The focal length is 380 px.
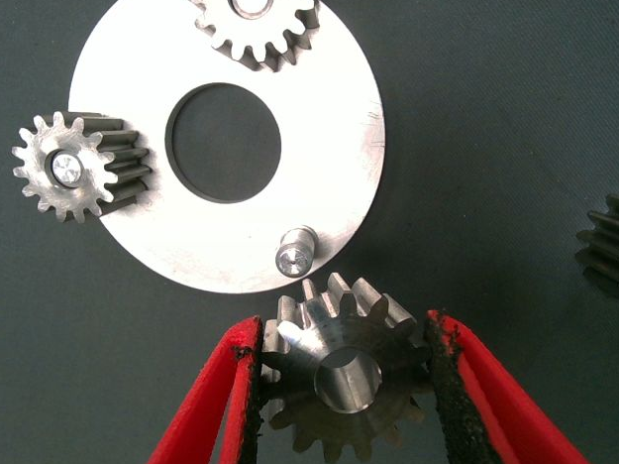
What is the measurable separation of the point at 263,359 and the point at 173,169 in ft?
0.365

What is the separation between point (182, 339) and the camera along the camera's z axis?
0.193 meters

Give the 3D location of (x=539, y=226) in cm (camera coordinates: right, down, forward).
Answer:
(10.5, -0.3, 17.2)

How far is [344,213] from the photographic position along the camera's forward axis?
0.551ft

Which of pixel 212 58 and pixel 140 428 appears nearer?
pixel 212 58

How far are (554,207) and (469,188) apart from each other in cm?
4.0

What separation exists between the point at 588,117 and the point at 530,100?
0.087 ft

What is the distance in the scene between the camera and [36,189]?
0.143m

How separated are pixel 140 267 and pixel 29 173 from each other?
0.207 feet

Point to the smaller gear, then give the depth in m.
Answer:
(346, 390), 0.092 m

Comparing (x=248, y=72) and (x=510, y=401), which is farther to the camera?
(x=248, y=72)

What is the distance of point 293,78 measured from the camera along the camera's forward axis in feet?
0.504

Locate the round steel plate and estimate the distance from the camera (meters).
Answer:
[332,152], 0.161 meters

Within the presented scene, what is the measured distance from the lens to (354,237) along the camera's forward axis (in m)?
0.176

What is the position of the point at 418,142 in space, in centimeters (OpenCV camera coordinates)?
(4.8, -3.9, 16.5)

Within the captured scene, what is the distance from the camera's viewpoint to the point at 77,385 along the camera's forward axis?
205 millimetres

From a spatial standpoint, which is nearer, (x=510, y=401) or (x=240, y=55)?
(x=510, y=401)

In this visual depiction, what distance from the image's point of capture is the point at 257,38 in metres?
0.126

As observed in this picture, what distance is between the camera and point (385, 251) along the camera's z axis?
177 mm
